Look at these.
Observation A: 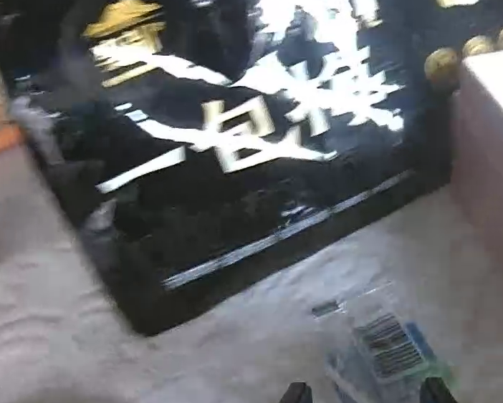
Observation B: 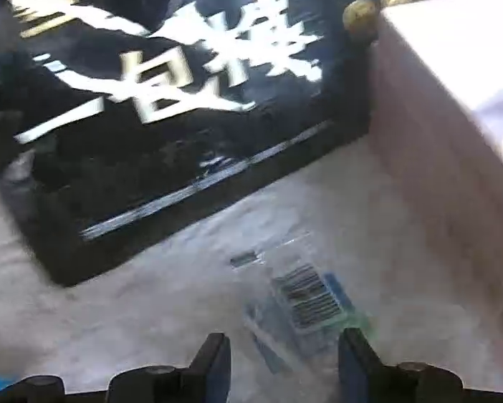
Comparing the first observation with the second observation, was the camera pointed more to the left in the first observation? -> yes
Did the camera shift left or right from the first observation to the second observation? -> right
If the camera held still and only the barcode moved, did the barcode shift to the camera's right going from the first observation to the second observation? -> no
